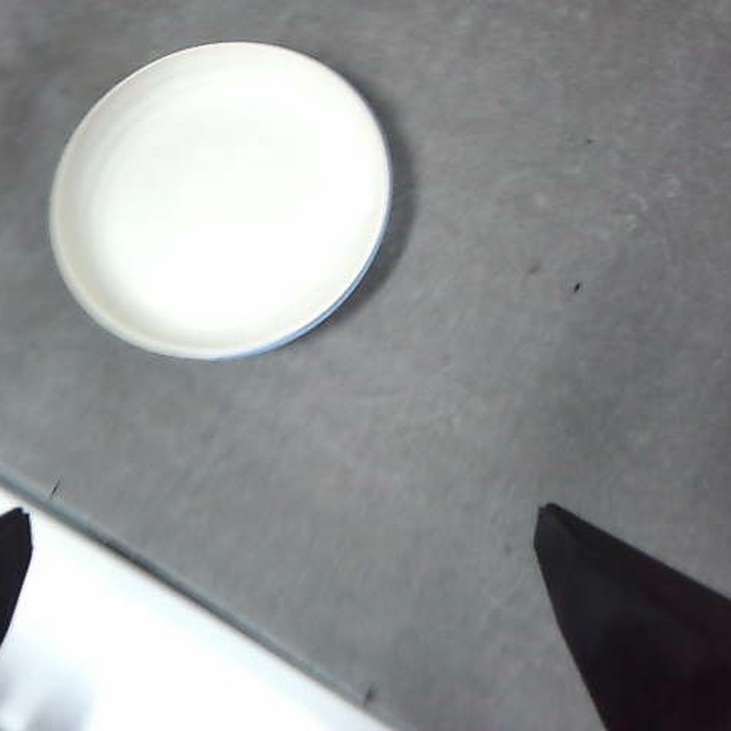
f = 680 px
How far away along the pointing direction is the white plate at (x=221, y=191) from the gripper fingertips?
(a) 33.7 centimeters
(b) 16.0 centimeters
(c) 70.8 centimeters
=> (a) 33.7 centimeters
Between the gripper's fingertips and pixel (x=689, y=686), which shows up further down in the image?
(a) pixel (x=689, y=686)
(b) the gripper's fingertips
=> (a) pixel (x=689, y=686)
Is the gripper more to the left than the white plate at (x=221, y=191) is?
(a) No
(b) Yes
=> (a) No
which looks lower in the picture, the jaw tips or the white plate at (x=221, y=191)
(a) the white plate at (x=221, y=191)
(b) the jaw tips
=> (b) the jaw tips
